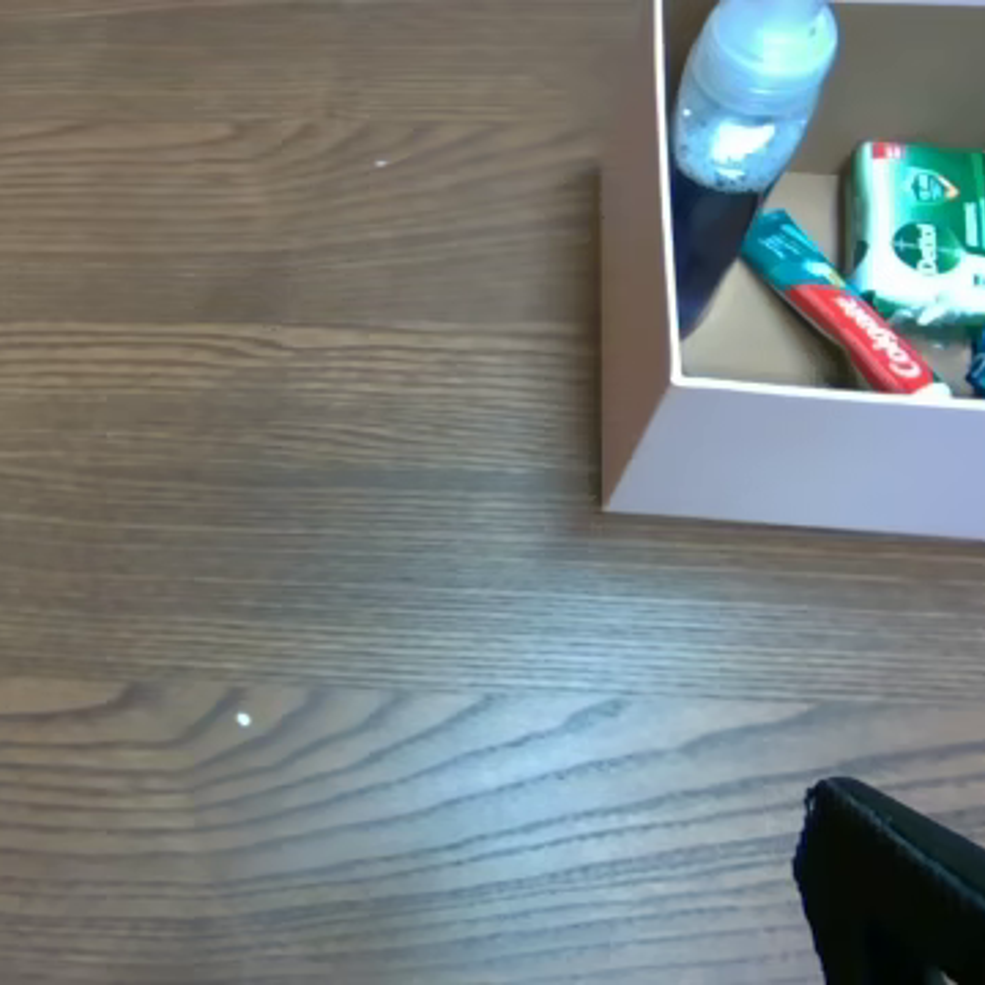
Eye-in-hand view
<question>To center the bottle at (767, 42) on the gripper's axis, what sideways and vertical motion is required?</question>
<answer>right 12.5 centimeters, up 7.8 centimeters</answer>
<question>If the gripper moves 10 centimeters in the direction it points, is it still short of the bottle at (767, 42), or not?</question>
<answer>yes</answer>
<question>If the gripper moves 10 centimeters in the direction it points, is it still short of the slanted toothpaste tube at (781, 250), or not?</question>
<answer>yes</answer>
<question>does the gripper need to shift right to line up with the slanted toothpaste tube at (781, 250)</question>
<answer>yes</answer>
